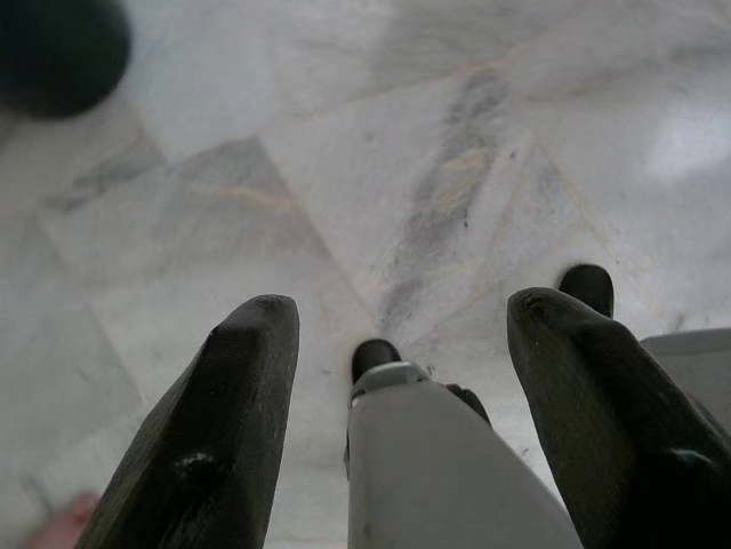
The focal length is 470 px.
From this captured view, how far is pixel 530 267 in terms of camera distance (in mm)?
622

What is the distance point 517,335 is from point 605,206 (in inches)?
23.91

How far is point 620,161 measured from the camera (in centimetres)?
62.9

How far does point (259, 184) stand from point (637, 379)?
0.629 meters

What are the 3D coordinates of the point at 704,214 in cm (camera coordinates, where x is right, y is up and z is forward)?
(44.5, 7.1, 62.0)

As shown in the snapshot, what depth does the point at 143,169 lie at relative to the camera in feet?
2.178

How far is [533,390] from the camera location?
9.4 centimetres

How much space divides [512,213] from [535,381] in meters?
0.569

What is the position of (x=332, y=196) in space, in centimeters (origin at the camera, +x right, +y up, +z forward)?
(-5.1, 10.0, 64.2)

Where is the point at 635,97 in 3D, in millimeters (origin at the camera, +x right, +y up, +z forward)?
(363, 233, 637)

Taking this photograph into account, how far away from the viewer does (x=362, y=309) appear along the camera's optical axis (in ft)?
2.065

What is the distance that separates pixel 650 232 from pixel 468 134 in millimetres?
275

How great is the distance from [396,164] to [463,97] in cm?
13.0

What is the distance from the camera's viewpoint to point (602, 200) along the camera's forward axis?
0.626 meters

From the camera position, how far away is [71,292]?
0.658 meters

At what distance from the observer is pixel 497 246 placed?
0.627 meters

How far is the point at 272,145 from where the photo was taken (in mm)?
652

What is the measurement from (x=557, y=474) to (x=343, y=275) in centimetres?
55.8
